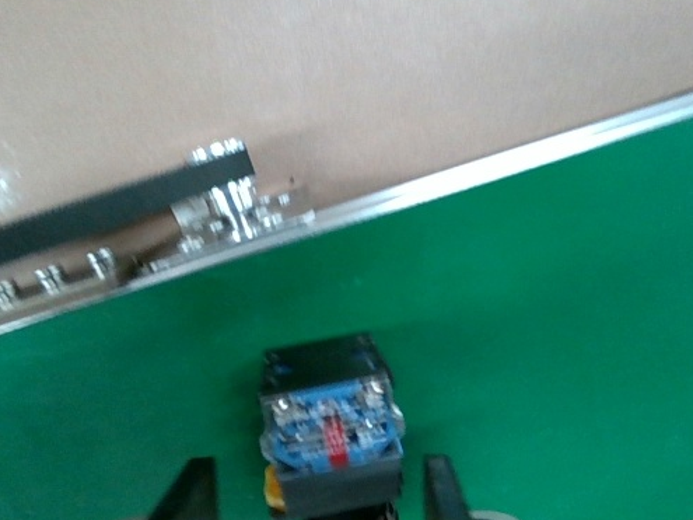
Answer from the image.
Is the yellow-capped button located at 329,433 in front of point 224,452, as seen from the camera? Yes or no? yes
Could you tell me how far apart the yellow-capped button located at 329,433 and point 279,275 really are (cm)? 5
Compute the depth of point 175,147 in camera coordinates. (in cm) 21
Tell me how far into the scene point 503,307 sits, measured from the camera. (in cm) 16
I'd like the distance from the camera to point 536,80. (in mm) 218
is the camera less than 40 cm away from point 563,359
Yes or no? yes
